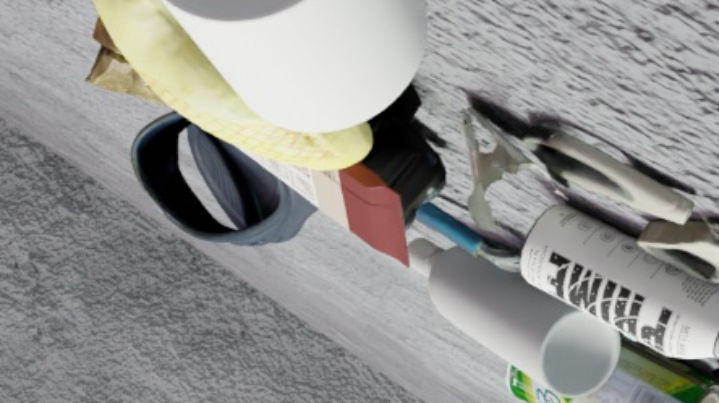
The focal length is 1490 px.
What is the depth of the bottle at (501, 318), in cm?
89.5
